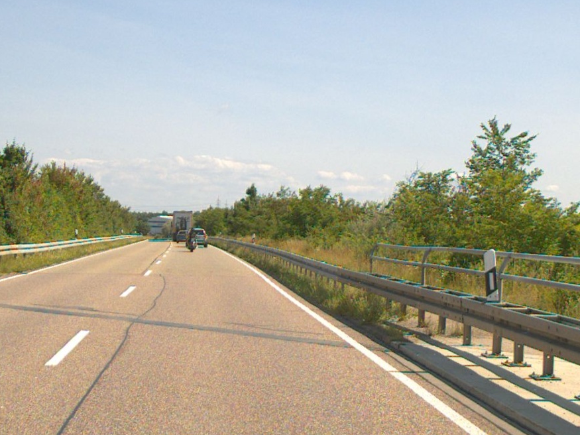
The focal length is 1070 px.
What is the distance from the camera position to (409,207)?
4691cm

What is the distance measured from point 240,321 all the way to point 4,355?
20.0 ft

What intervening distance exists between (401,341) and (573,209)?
710 inches

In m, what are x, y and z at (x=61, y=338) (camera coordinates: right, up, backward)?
(-3.22, -1.62, -14.92)

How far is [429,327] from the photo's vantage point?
54.9ft

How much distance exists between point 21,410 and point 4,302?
44.0 ft

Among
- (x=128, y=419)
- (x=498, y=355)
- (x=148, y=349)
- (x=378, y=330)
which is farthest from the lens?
(x=378, y=330)

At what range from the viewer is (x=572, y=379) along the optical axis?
10.9 m

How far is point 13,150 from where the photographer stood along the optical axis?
2279 inches

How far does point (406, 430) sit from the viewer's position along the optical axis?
8419 mm

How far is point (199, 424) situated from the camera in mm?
8483

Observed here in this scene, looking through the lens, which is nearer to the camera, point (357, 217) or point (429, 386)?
point (429, 386)

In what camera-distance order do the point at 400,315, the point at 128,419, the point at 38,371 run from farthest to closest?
the point at 400,315 > the point at 38,371 > the point at 128,419

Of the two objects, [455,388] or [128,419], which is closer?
[128,419]

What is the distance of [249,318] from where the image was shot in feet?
61.8

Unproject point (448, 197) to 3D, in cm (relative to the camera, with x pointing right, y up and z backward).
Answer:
(690, 83, -4719)

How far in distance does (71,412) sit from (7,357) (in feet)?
13.3

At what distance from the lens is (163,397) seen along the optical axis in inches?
380

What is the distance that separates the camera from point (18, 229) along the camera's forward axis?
2162 inches

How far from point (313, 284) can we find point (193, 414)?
19.3 metres

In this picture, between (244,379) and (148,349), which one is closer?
(244,379)

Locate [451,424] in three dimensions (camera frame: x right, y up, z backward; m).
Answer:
(1.29, -1.59, -8.66)

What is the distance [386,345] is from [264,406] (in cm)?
566
